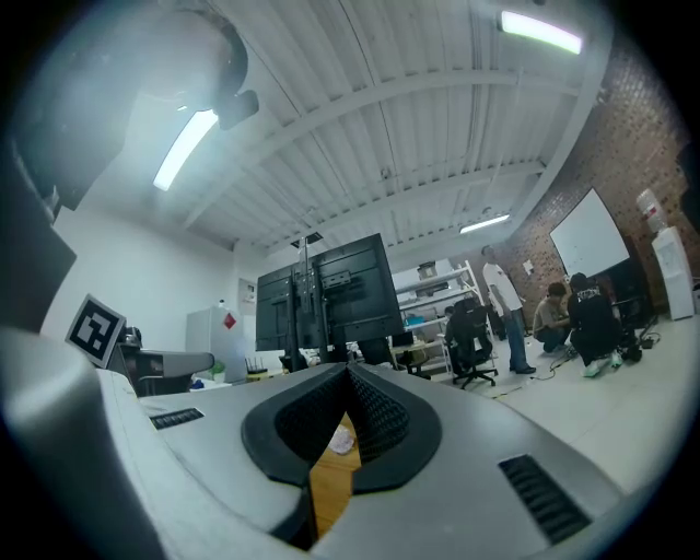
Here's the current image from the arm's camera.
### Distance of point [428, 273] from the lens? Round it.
The camera is 137 inches from point [428, 273].

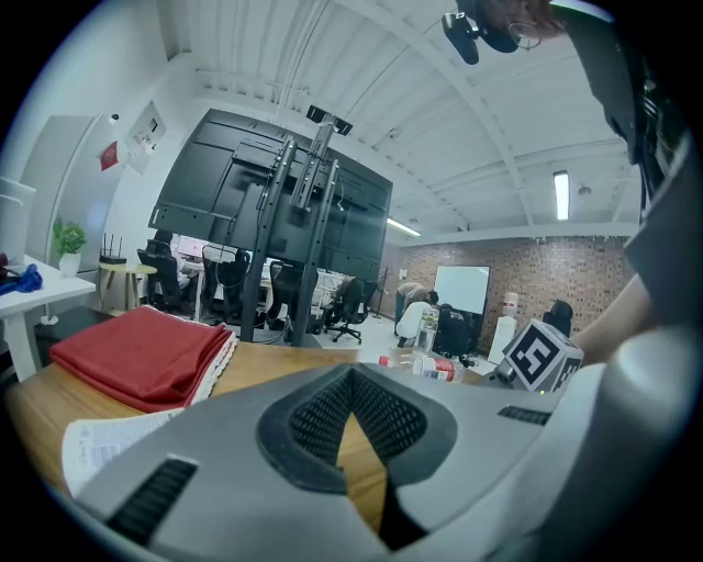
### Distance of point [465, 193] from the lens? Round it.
The camera is 103 inches from point [465, 193].

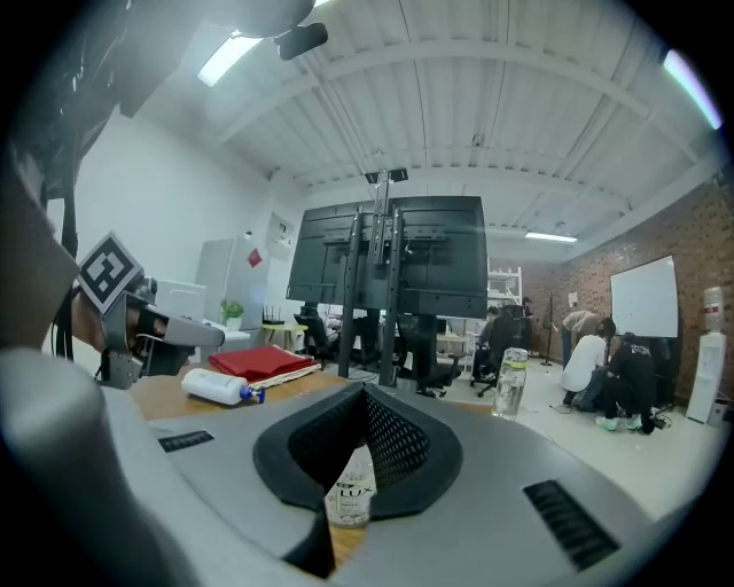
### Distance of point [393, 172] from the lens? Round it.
The camera is 36 inches from point [393, 172].

